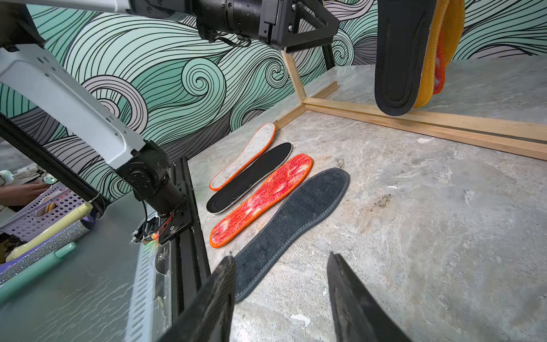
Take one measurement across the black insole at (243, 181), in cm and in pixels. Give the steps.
Actual size: about 24.6 cm
Edges: (208, 210), (291, 144)
Size in the image = sqrt((291 - 208)^2 + (210 - 144)^2) = 106 px
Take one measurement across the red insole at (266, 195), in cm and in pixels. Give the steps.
Actual size: about 24.9 cm
Edges: (211, 245), (309, 157)
Size in the image = sqrt((309 - 211)^2 + (245 - 157)^2) = 132 px
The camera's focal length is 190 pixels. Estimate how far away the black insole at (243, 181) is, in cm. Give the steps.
Distance = focal length * actual size / size in the image = 190 * 24.6 / 106 = 44.1 cm
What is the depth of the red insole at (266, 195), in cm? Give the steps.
Distance = focal length * actual size / size in the image = 190 * 24.9 / 132 = 35.8 cm
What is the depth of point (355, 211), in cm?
28.1
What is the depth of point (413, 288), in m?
0.190
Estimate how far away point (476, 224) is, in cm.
20.9
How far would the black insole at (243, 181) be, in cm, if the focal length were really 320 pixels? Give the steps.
Distance = focal length * actual size / size in the image = 320 * 24.6 / 106 = 74.3 cm
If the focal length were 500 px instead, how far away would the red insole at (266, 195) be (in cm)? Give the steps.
Distance = focal length * actual size / size in the image = 500 * 24.9 / 132 = 94.3 cm
